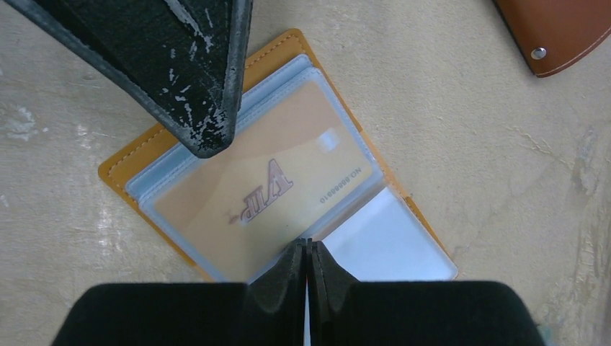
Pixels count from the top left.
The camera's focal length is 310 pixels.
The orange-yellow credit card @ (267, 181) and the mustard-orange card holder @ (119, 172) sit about 0.06 m from each other.
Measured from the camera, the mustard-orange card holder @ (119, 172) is 0.13 m away.
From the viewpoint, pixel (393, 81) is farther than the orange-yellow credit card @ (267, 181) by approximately 0.02 m.
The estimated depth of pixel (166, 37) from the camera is 0.07 m.
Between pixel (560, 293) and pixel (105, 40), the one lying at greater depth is pixel (560, 293).
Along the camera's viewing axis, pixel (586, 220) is 0.21 m out.
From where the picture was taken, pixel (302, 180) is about 0.14 m away.
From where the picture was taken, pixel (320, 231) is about 0.15 m away.
